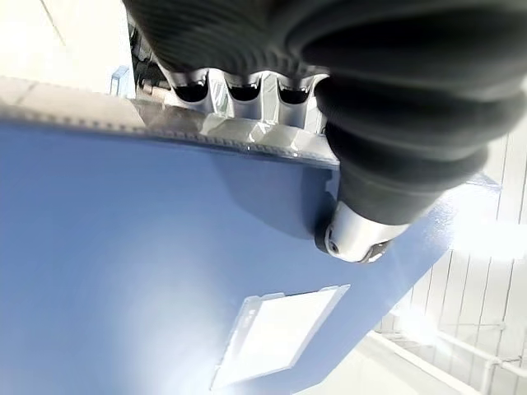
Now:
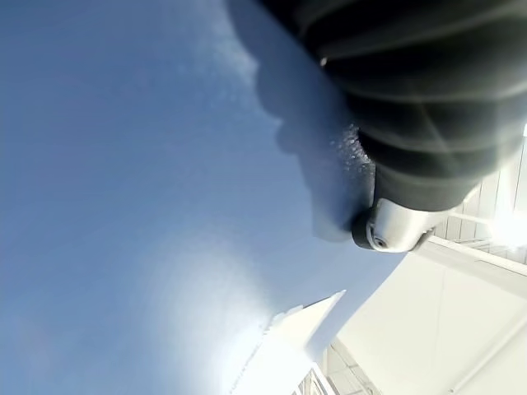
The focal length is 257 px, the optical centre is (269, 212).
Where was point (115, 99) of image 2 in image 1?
out of view
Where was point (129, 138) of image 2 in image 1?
out of view
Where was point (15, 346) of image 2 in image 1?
out of view
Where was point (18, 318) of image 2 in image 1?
out of view
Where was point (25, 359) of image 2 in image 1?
out of view
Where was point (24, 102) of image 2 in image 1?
out of view
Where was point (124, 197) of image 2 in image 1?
out of view
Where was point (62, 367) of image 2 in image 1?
out of view
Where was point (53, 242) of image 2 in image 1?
out of view
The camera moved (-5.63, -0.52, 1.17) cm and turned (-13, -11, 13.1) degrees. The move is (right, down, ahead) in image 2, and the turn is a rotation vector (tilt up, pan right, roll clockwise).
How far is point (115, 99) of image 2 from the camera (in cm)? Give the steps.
Same point in image 1: out of view, so can't triangulate
Depth ≈ 5.2 cm
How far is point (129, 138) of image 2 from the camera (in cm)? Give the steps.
Same point in image 1: out of view, so can't triangulate
Depth ≈ 5.6 cm
